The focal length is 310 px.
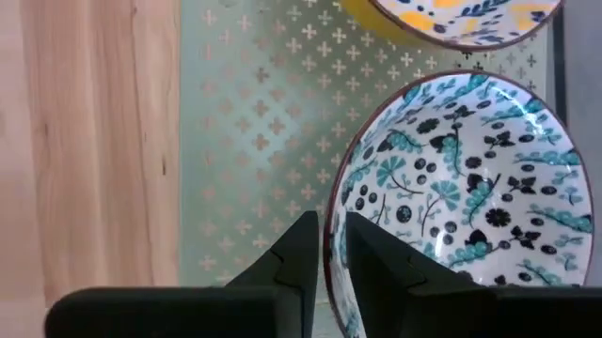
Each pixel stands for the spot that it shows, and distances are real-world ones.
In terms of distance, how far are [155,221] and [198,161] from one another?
0.497 feet

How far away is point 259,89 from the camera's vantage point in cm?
14.8

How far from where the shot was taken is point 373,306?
7.7cm

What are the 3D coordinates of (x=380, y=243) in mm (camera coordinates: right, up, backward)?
(20, -18, -79)

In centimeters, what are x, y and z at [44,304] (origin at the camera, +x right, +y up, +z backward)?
(-20.3, -10.5, -24.1)

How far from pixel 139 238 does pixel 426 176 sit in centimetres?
23.1

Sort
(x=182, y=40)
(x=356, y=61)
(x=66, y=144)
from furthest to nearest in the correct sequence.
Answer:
1. (x=66, y=144)
2. (x=356, y=61)
3. (x=182, y=40)

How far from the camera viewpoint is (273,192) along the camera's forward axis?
149mm

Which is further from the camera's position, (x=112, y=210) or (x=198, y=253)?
(x=112, y=210)

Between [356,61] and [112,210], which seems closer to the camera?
[356,61]

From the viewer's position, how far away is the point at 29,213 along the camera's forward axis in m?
0.238

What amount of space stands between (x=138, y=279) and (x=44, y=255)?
7.2 centimetres

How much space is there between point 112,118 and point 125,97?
0.021 meters

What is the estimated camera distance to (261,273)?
64 mm

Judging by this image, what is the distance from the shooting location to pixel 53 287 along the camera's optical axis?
0.242 metres

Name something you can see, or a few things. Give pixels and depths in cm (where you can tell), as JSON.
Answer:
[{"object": "teal-patterned mini bowl", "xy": [470, 178]}, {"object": "yellow-patterned bowl", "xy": [451, 20]}, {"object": "pale green perforated rack", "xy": [255, 141], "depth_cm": 14.7}]

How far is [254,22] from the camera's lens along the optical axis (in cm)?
14.7

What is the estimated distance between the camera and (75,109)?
24.5cm
